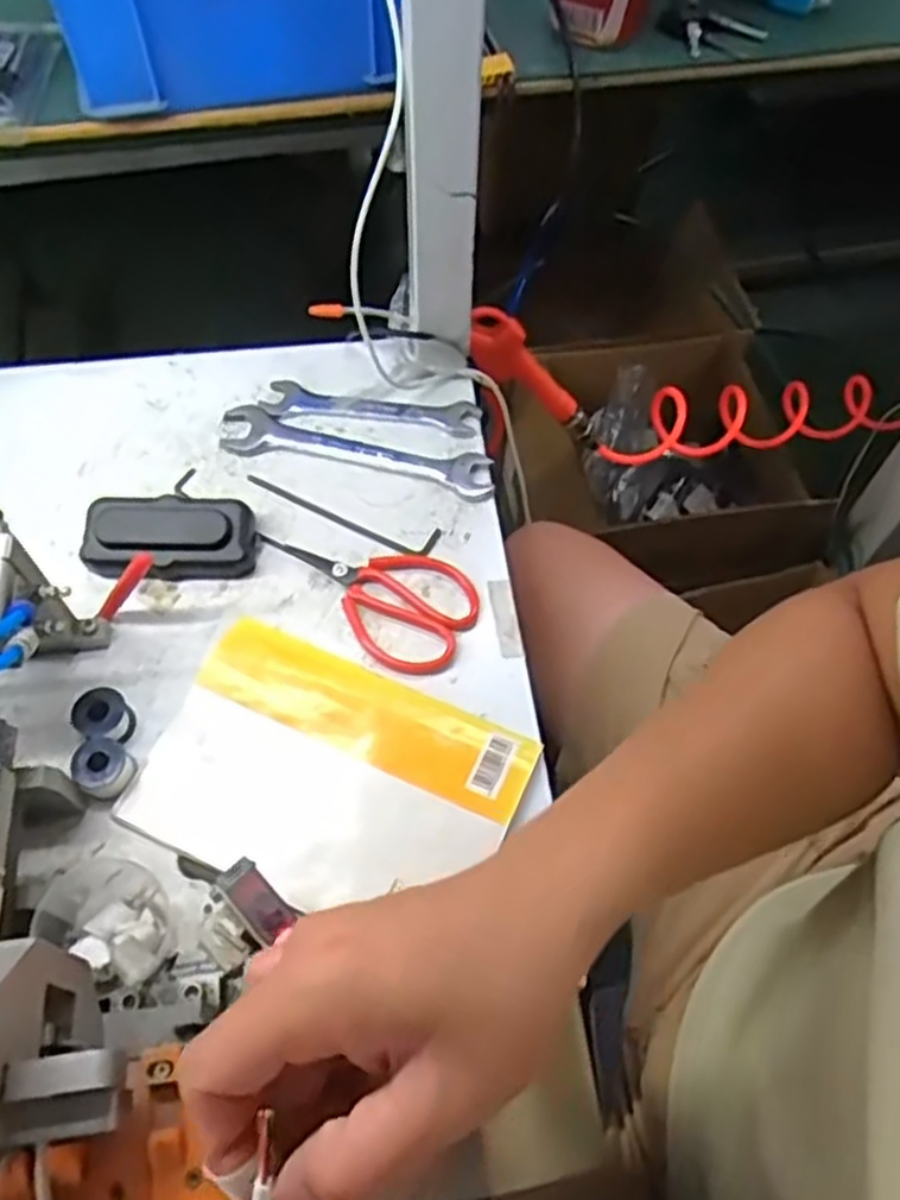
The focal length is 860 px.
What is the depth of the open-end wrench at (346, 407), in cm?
63.0
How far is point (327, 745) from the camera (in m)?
0.49
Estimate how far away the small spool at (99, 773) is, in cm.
48.8
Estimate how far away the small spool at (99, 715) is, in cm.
49.8
